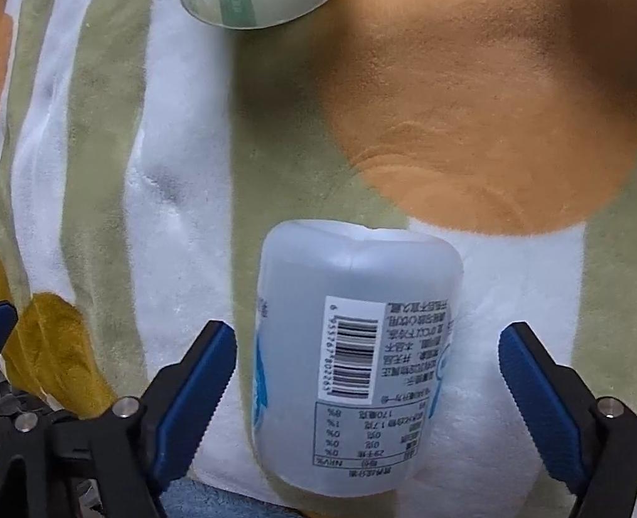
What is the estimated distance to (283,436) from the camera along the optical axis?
0.349 feet

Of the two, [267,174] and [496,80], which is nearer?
[496,80]

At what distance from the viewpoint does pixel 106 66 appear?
185mm

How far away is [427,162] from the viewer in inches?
5.22

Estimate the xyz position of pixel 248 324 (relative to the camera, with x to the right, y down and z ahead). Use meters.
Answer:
(-0.031, 0.029, 0.169)

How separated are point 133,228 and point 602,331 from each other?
218 millimetres

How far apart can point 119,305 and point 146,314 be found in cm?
2.3

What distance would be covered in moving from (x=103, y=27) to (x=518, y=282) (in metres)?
0.266

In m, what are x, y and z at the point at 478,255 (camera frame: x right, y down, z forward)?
(0.057, -0.001, 0.130)

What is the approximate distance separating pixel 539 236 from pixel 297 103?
0.342 feet

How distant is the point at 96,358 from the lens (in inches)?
8.75

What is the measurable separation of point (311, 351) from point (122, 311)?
0.154 meters

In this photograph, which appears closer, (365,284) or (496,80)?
(365,284)

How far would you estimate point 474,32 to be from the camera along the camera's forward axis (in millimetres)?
113

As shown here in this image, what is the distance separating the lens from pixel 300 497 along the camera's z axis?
0.194 m

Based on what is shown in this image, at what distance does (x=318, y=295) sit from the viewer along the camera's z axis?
0.094 meters

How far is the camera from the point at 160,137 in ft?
0.564

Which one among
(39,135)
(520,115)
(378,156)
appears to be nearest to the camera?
(520,115)

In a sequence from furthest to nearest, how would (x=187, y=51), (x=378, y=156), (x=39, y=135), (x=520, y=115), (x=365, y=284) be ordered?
(x=39, y=135) → (x=187, y=51) → (x=378, y=156) → (x=520, y=115) → (x=365, y=284)

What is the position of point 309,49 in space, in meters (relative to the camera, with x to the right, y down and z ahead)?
(-0.005, -0.082, 0.136)

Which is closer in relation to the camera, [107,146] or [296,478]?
[296,478]

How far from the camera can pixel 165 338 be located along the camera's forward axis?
0.192 metres

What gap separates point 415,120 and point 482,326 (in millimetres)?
80
